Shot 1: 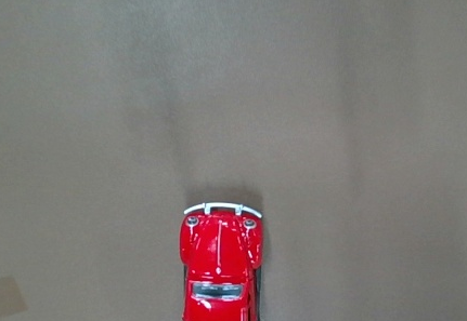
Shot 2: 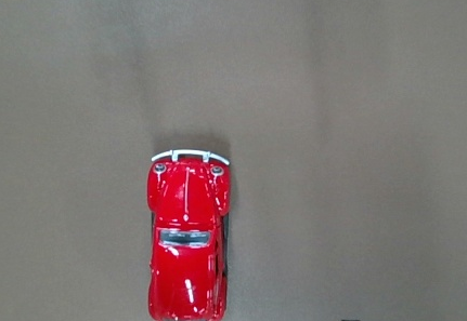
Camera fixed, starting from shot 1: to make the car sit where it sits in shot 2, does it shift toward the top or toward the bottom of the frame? Toward the top.
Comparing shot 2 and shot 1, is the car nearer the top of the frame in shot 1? No.
